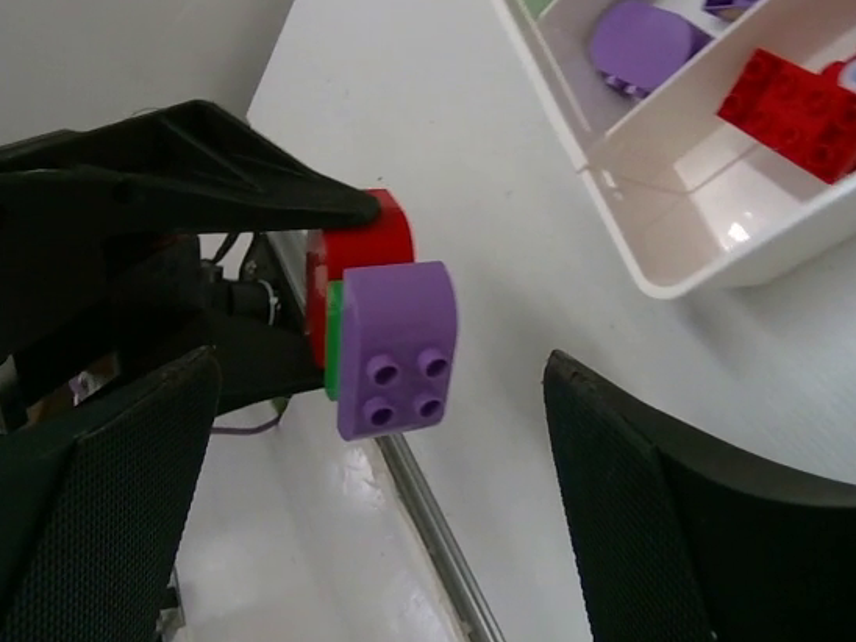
**With y measured upward from the image's bottom edge, which of the purple brick at x=400, y=314 or the red lego at x=814, y=121 comes first when sorting by y descending?
A: the purple brick B: the red lego**
B

**If the camera swivels sideways, in which direction, left or right, does the red lego at x=814, y=121 get centred before it is lost?
A: left B: right**
B

**With pixel x increasing to the right, is the red lego at x=814, y=121's x-coordinate minus the image centre's x negative or positive?
A: negative B: positive**
B

